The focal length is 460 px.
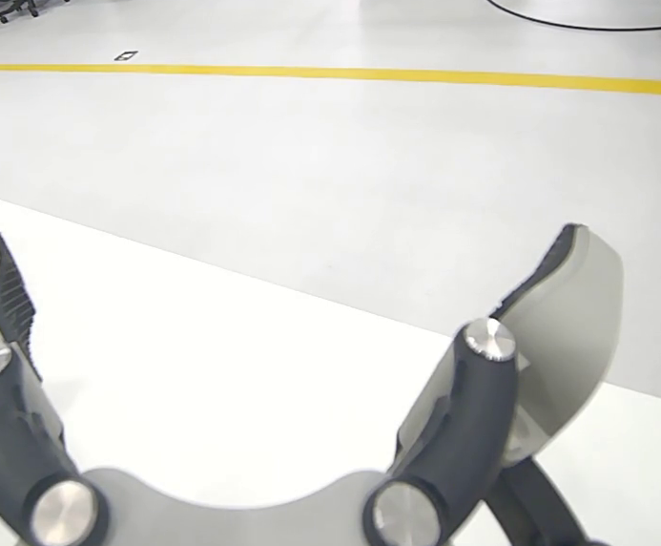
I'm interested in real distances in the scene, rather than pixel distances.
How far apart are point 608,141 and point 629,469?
1372 mm

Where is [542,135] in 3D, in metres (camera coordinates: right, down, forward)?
(0.663, -0.435, 1.444)

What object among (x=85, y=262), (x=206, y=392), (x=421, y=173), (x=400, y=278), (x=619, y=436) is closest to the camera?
(x=619, y=436)

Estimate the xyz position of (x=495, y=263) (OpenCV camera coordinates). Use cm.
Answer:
(39.7, -2.9, 116.1)

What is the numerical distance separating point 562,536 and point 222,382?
1.044 feet

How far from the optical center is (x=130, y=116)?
5.361 feet

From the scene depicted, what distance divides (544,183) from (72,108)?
5.811ft

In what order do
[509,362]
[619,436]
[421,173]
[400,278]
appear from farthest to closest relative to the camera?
[421,173]
[400,278]
[619,436]
[509,362]

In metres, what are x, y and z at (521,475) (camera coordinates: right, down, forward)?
(0.034, 0.036, 0.090)

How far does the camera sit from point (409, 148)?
1.441 m

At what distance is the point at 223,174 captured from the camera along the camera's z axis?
1402mm

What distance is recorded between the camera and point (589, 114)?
148.7 cm

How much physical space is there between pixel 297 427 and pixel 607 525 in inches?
7.63

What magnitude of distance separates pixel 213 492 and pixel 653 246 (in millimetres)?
1213

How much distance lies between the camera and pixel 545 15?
1.915 m

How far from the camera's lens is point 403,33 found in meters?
1.877

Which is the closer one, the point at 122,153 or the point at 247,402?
the point at 247,402

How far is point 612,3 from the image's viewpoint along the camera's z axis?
1.931 metres

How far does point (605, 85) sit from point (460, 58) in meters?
0.508

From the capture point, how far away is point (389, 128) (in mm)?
1515

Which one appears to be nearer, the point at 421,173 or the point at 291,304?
the point at 291,304

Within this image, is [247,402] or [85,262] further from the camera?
[85,262]

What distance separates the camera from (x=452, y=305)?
43.21 inches
